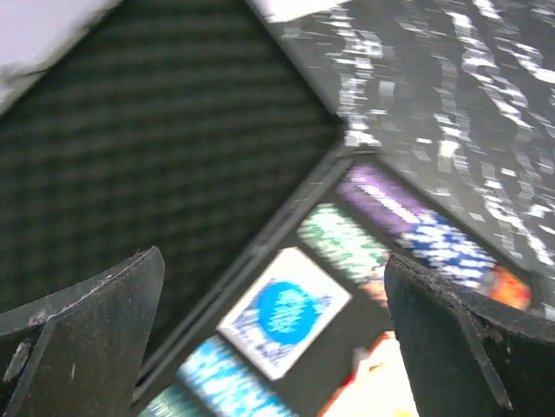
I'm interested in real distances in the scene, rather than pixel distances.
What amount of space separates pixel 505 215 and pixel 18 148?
0.43m

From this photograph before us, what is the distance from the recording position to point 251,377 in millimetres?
305

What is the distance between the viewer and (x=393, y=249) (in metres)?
0.32

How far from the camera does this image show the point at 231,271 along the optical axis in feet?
1.07

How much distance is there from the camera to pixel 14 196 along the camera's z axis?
0.26 meters

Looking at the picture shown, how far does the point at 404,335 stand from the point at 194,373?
228mm

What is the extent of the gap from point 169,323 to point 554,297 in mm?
362

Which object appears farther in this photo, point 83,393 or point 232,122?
point 232,122

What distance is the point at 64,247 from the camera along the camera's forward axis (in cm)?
28.7

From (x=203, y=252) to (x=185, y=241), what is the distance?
0.02 m

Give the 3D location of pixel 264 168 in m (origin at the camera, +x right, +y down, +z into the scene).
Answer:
(-0.012, -0.035, 0.338)

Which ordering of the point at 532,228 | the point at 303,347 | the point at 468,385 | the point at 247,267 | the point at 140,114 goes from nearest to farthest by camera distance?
1. the point at 468,385
2. the point at 140,114
3. the point at 303,347
4. the point at 247,267
5. the point at 532,228

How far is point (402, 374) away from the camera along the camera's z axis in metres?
0.29

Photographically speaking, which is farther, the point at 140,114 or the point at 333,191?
the point at 333,191

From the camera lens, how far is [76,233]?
0.29 metres

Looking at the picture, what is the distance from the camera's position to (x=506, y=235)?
37.1 cm

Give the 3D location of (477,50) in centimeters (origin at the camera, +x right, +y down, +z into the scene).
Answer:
(22.3, -17.5, 41.6)

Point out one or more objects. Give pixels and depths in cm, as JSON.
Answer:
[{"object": "raised foam lid", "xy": [133, 148], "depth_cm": 29.1}]
